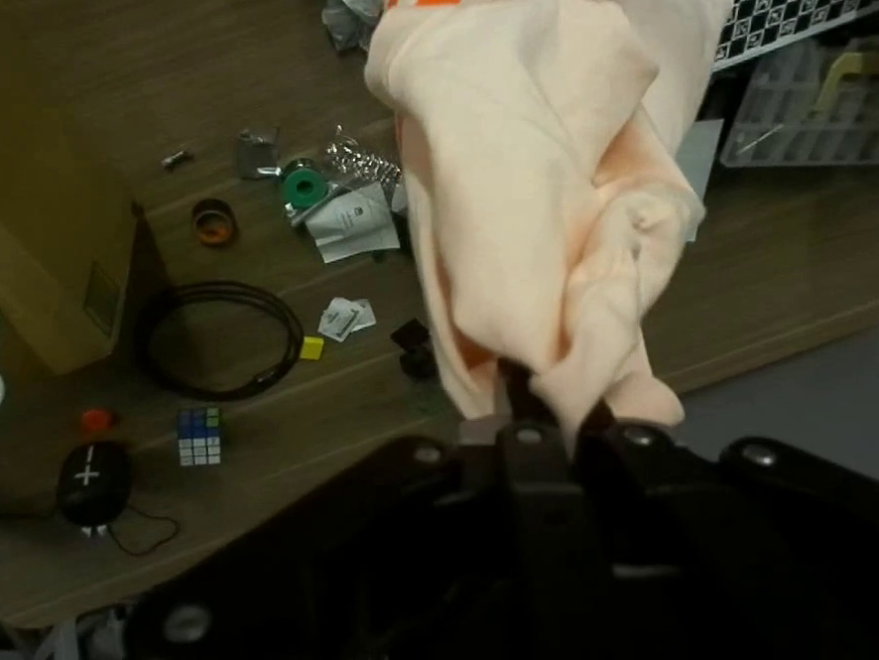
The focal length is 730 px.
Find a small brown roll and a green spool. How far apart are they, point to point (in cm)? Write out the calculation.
Small brown roll: at (213, 232), depth ≈ 87.8 cm
Green spool: at (304, 187), depth ≈ 85.7 cm
Difference in the image plane ≈ 12.3 cm
Depth difference = 87.8 − 85.7 = 2.1 cm
Distance = √(difference in the image plane² + depth difference²) = √(12.3² + 2.1²) = 12.5 cm
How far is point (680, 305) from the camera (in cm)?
113.1
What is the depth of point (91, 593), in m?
1.286
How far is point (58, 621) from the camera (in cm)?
131.8
